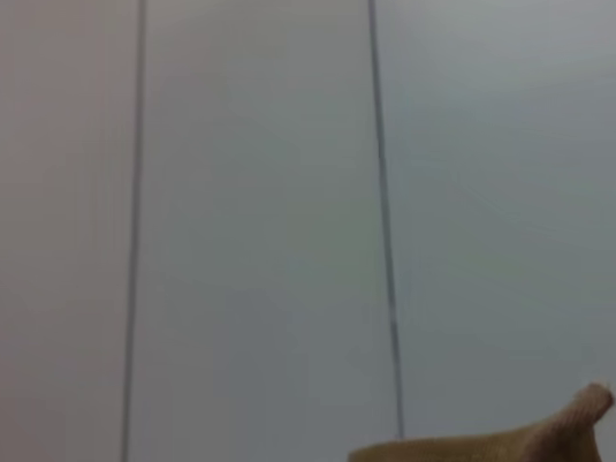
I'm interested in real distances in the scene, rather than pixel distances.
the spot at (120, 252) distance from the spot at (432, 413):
41.0 centimeters
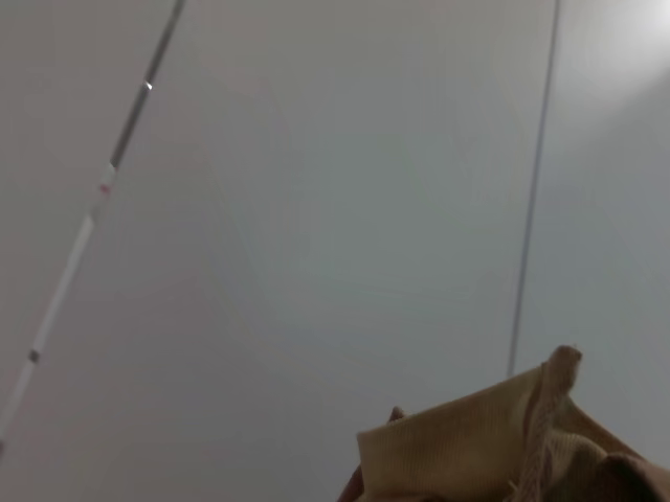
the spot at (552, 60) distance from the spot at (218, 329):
50.6 centimeters
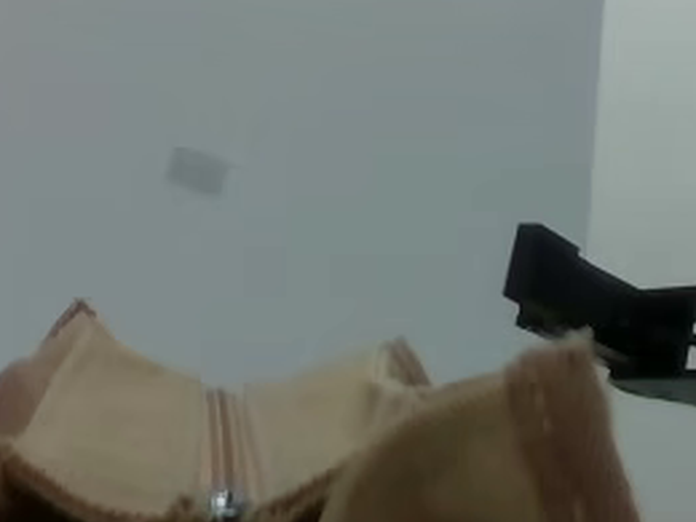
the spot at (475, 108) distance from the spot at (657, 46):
46.0 centimeters
